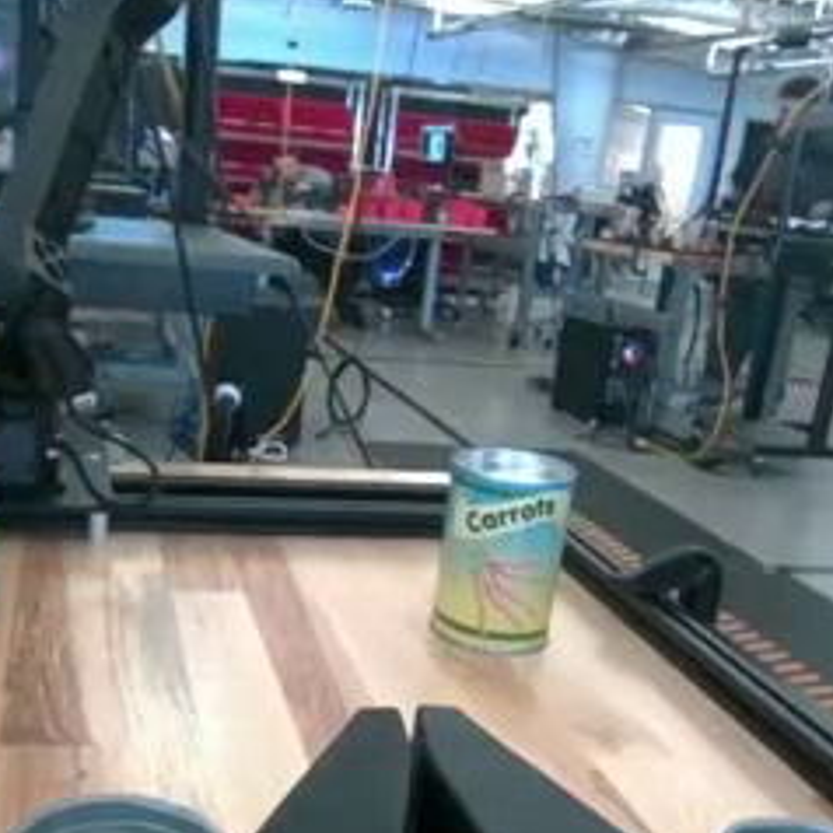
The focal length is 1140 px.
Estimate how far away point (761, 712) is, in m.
0.56
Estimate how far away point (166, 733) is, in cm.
50.7
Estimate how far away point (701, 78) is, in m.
4.76
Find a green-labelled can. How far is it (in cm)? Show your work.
Position in the image: (509, 484)
Edges: (446, 541), (561, 559)
Span in pixels = sqrt((561 - 446)^2 + (559 - 541)^2) = 116 px
Physical span ≈ 6.2 cm
Distance = focal length * physical span / span in pixels = 1140 * 6.2 / 116 = 60.9 cm
